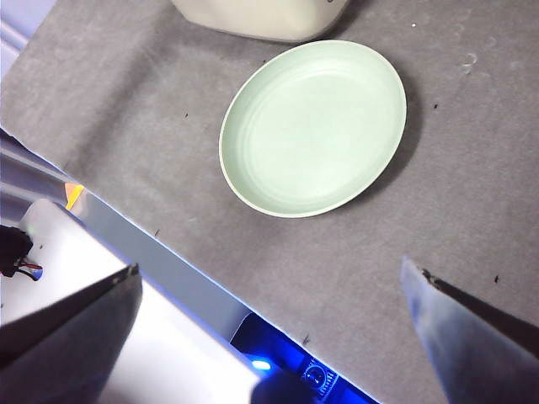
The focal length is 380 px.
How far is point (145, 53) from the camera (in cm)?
56.9
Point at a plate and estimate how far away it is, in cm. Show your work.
Location: (313, 126)
Edge pixels: (241, 199), (383, 57)
Size in the image = sqrt((383 - 241)**2 + (199 - 57)**2) = 201 px
True size ~ 19.4 cm
Distance from the camera = focal length * true size / size in the image = 380 * 19.4 / 201 = 36.7 cm
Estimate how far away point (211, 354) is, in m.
0.369
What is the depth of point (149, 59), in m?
0.561
